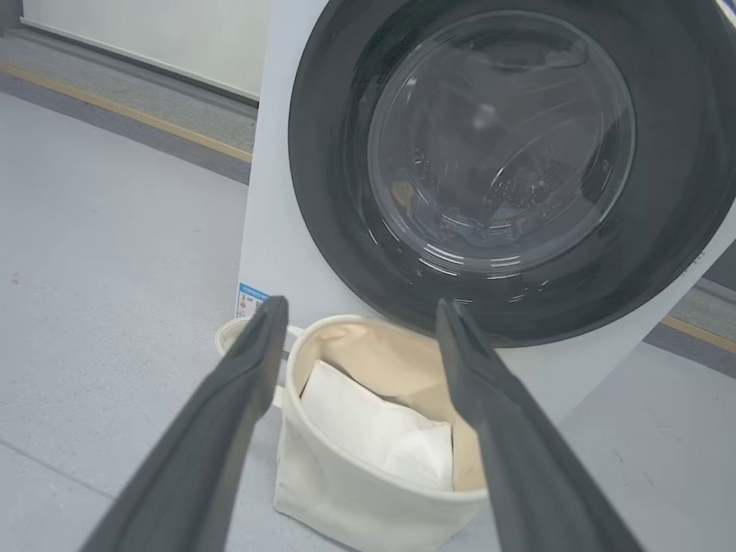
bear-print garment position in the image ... Not found
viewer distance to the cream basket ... 17.4 in
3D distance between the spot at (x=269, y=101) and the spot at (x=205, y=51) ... 48.9 in
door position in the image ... (x=691, y=153)
